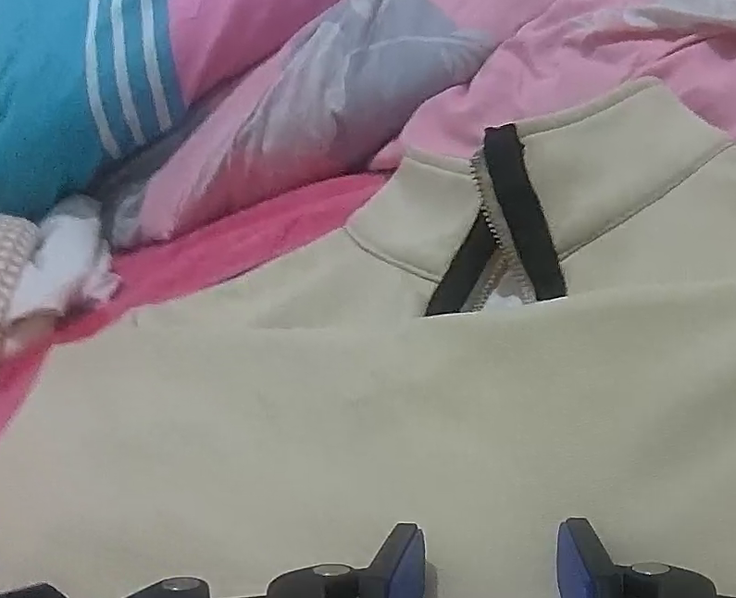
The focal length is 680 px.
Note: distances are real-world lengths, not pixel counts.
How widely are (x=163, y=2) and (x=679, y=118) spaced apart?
0.414m

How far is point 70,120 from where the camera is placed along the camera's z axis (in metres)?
0.511

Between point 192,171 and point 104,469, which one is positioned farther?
point 192,171

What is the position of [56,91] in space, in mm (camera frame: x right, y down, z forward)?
(-257, -171, 508)

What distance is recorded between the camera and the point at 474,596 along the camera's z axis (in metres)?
0.126

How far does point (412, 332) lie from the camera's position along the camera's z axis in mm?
233

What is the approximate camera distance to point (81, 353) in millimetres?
340

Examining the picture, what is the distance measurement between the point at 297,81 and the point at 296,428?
0.315 metres

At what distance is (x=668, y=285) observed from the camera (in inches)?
7.58

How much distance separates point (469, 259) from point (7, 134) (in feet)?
1.462

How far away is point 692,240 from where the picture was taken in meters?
0.225

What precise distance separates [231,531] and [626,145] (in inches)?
8.04

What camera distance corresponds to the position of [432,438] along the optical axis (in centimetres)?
19.1

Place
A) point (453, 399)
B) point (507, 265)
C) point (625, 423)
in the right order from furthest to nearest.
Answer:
point (507, 265), point (453, 399), point (625, 423)

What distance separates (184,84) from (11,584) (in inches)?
16.01

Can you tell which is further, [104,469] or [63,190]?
[63,190]

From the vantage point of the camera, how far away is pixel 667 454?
0.495 feet

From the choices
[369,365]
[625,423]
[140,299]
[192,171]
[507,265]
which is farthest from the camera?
[192,171]

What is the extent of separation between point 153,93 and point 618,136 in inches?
14.91

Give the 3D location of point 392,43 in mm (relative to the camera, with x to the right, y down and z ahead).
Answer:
(11, -177, 458)

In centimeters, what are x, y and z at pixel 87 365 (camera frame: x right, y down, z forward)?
(-14.1, 2.9, 32.5)

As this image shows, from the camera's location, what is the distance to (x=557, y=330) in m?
0.200

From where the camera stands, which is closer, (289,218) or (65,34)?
(289,218)
